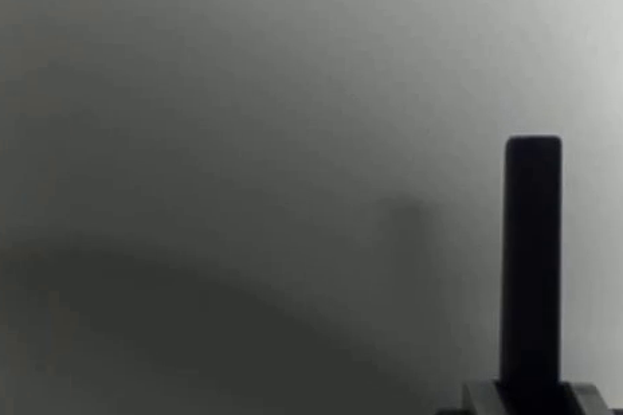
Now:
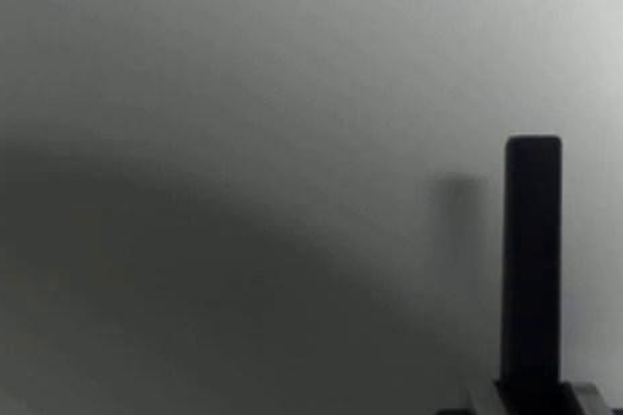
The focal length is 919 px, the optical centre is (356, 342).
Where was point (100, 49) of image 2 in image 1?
[151, 163]
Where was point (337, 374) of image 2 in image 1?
out of view
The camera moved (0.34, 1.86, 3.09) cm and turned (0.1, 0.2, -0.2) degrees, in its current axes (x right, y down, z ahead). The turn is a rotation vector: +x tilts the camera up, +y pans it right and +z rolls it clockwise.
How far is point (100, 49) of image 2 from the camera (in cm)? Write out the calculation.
Match in image 1: (151, 163)
Lens distortion: small
Corrected for the turn = (151, 163) rotated by (-0.1, -0.2, 0.2) degrees = (148, 164)
Parallax in y = 164 - 49 = 115 px
Pixels from centre = 164 - 342 = -178 px
Depth = (focal length × move down - pixels from centre × move ahead) / parallax = (919 × 1.86 - (-178) × 3.09) / 115 = (1709.34 - (-550.02)) / 115 = 2259.36 / 115 = 19.6 cm
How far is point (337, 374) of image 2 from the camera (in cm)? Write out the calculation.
Match in image 1: out of view, so can't triangulate
Depth ≈ 20.4 cm
